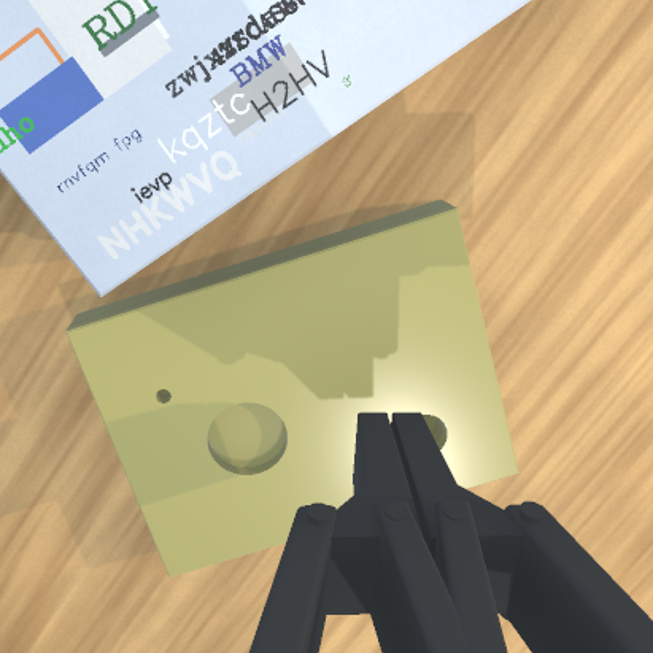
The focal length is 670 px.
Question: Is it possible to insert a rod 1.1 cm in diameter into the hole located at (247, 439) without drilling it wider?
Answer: yes

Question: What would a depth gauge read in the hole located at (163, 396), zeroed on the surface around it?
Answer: ~0.5 cm

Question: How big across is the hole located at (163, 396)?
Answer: ~0.4 cm

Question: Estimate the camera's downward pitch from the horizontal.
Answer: ~68°

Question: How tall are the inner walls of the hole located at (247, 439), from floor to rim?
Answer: ~0.4 cm

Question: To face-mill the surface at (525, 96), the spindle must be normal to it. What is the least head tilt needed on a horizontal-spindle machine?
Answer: ~90°

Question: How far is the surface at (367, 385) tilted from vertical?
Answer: ~90°

